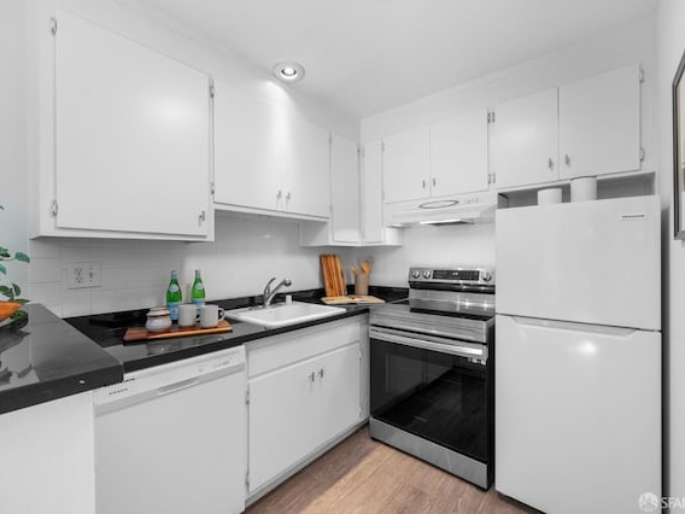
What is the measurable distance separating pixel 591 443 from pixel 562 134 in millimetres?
1577

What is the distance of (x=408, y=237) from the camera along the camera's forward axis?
2.85 m

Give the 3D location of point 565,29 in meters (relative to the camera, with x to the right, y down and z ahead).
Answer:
(1.17, -1.20, 1.81)

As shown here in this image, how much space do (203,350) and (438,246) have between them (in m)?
1.91

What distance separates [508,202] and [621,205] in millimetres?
908

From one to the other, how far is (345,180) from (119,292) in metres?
1.73

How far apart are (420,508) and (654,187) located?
2.02 m

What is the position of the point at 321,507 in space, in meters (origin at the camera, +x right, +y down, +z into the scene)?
(-0.11, 1.26, 1.69)

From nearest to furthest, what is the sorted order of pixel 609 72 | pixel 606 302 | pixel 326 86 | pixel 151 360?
pixel 151 360 < pixel 606 302 < pixel 609 72 < pixel 326 86

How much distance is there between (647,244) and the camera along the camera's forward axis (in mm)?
1411

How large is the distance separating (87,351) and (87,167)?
1037 mm

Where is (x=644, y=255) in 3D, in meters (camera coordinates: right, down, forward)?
(1.24, -0.01, 1.41)

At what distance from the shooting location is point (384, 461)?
206 cm

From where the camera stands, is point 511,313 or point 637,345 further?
point 511,313

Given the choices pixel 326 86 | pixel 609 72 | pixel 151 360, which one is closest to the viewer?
pixel 151 360

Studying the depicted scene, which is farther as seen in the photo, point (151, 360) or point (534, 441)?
point (534, 441)

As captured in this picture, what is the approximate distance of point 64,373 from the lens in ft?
1.79

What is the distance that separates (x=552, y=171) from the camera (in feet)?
6.45

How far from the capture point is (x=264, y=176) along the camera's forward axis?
2.06 meters

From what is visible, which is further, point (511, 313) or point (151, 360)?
point (511, 313)

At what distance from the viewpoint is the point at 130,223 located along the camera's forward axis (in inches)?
58.9

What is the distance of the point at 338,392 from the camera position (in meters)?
2.12

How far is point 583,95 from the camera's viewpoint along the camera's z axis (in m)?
1.88
